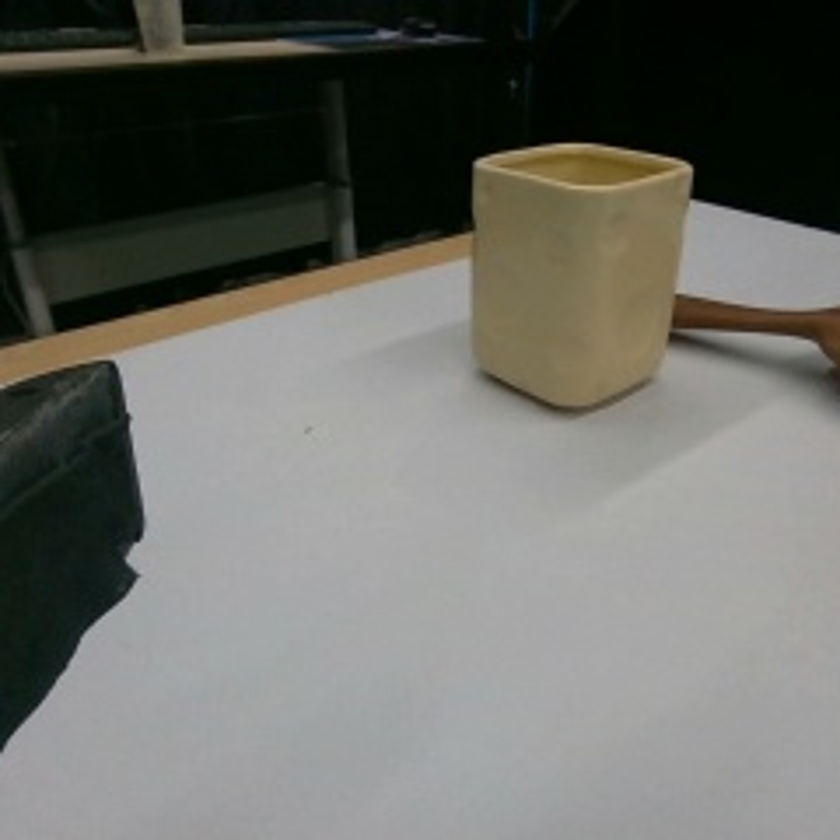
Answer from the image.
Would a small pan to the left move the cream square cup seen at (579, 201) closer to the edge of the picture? yes
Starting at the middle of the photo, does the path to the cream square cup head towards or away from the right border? towards
